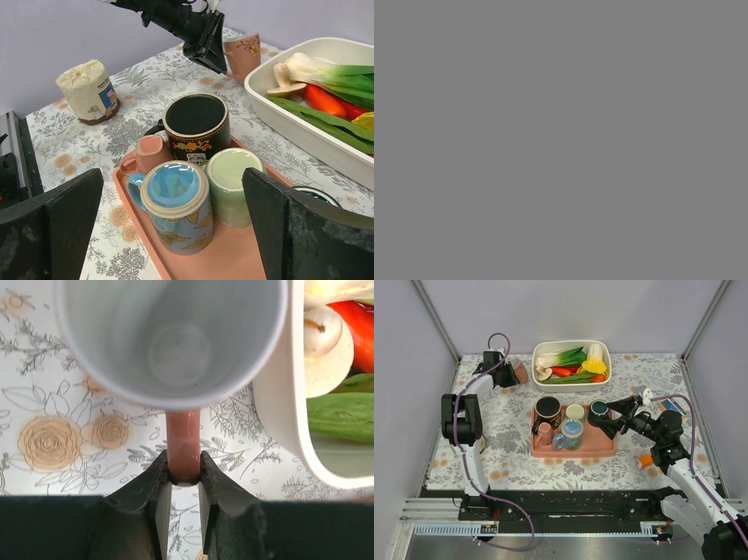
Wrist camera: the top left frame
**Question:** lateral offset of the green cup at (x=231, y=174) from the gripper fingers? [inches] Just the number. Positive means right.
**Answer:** 3.0

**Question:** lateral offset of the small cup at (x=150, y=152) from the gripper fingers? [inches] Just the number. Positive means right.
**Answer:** -1.3

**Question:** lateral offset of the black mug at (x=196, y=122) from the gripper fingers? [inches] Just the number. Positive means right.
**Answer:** 1.4

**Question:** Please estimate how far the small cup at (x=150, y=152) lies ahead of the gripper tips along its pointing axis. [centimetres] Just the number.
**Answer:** 15.4

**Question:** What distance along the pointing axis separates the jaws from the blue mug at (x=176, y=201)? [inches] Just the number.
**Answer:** 2.0

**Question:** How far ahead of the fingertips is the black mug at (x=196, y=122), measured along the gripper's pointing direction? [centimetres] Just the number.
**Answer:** 18.5

